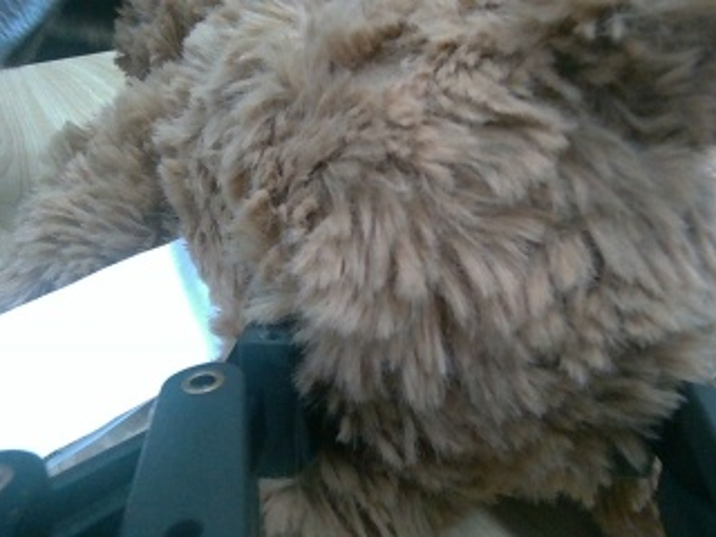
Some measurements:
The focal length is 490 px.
From this vantage point, how far off is the spot at pixel x=332, y=162?
(A) 4.2cm
(B) 7.6cm
B

The spot at pixel x=271, y=209 is how far from the camera?
(A) 44.7cm
(B) 8.0cm
(C) 14.2cm
(D) 25.2cm
B

i need the depth for the spot at pixel x=410, y=267
(A) 2.0cm
(B) 12.7cm
(C) 6.9cm
(D) 3.7cm
C

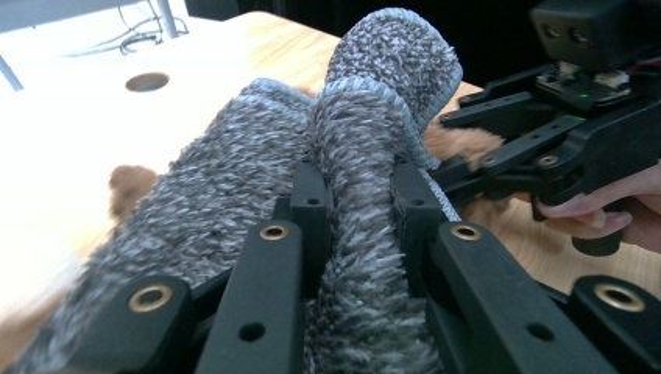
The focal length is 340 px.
From this vantage point, how far off is the spot at pixel x=178, y=312?
(A) 5.7cm
(B) 2.4cm
(C) 3.7cm
A

The spot at pixel x=243, y=267 is how far from the camera?
(A) 3.1cm
(B) 6.5cm
(C) 1.4cm
(D) 0.7cm
B

i need the depth for the spot at pixel x=259, y=335
(A) 5.4cm
(B) 11.1cm
A

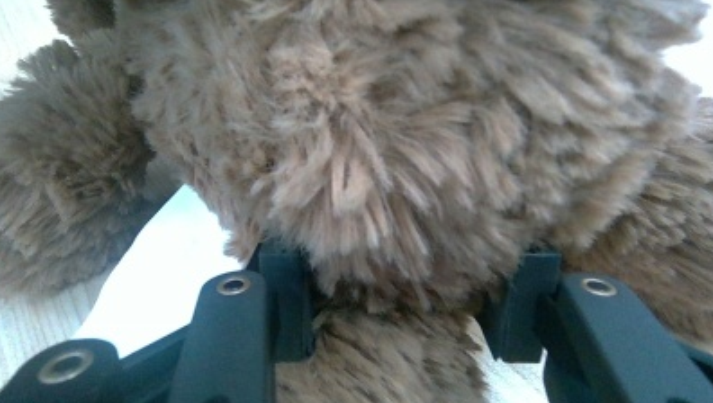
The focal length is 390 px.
From this vantage point, how far off is the spot at pixel x=171, y=63?
(A) 8.2cm
(B) 3.9cm
A

The spot at pixel x=269, y=44 is how far from the camera?
(A) 7.3cm
(B) 14.1cm
A

i need the depth for the spot at pixel x=288, y=369
(A) 16.5cm
(B) 34.0cm
(C) 69.9cm
(D) 8.0cm
D

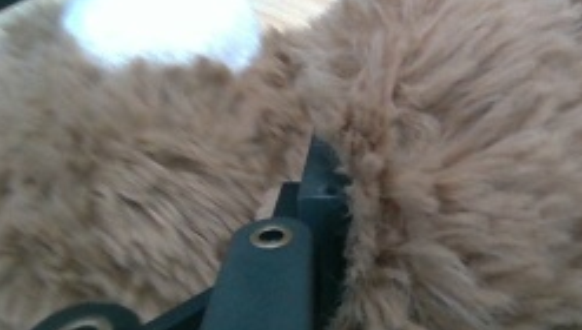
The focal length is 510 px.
From this vantage point, how far off is the spot at pixel x=57, y=232?
(A) 11.6cm
(B) 19.7cm
(C) 33.6cm
(D) 6.8cm
A

The spot at pixel x=380, y=276 is how far from the camera?
(A) 5.2cm
(B) 7.7cm
(C) 11.5cm
B

i need the depth for the spot at pixel x=453, y=185
(A) 15.7cm
(B) 7.7cm
B

